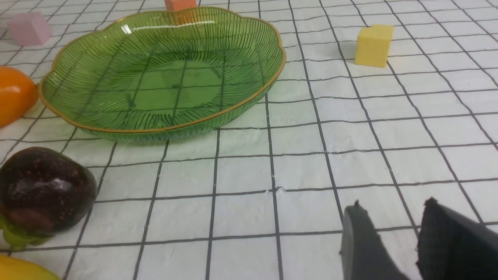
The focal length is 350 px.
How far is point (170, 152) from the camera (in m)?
0.317
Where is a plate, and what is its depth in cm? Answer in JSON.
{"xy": [154, 79], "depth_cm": 41.2}
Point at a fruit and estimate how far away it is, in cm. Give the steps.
Position in the image: (47, 184)
Opposite edges: (24, 229), (62, 155)
Apparent size = sqrt((62 - 24)**2 + (229 - 155)**2) = 83 px
True size ~ 5.4 cm
Distance = focal length * true size / apparent size = 350 * 5.4 / 83 = 22.8 cm
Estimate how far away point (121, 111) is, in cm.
36.8
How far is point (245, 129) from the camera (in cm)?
33.4
